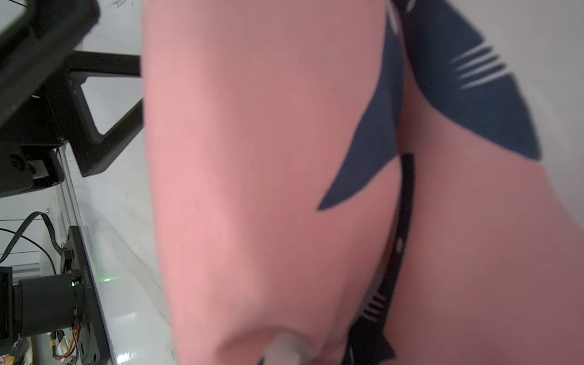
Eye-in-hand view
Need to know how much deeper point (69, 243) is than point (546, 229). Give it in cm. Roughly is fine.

29 cm

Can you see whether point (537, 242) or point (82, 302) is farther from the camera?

Point (82, 302)

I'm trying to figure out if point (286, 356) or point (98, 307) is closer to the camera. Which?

Point (286, 356)

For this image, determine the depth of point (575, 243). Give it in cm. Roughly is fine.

7 cm

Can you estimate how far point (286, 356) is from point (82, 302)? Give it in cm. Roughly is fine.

35 cm

